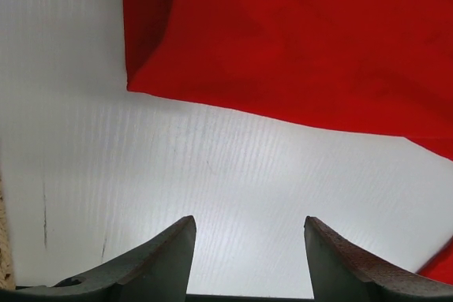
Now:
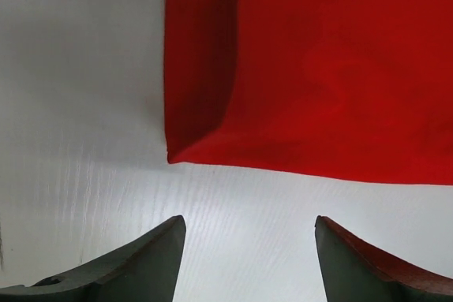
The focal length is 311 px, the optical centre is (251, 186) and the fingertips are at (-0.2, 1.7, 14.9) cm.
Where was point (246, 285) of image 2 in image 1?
[245, 263]
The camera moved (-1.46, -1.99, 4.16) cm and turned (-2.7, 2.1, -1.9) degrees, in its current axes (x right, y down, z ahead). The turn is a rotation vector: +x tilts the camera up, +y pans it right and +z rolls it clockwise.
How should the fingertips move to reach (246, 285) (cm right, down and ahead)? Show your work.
Same point in image 1: (245, 263)
Lens distortion: small
Corrected for the turn = (245, 263) rotated by (2.7, -2.1, 1.9) degrees = (231, 247)
Parallax in y = 247 - 285 = -38 px
Pixels from centre = 247 - 186 = 61 px
Depth = (focal length × move down - pixels from centre × move ahead) / parallax = (311 × (-1.99) - 61 × 4.16) / (-38) = (-618.89 - 253.76) / (-38) = -872.65 / (-38) = 23.0 cm
Right of the camera = (x - centre x) × depth / focal length = (246 - 251) × 23.0 / 311 = -0.4 cm
Down from the camera = (y - centre y) × depth / focal length = (285 - 186) × 23.0 / 311 = 7.3 cm
From the fingertips = (right, down, depth) - fingertips = (-0.4, 7.3, 23.0) - (-0.2, 1.7, 14.9) = (-0.2, 5.6, 8.1) cm
Is that point where the fingertips would close? no
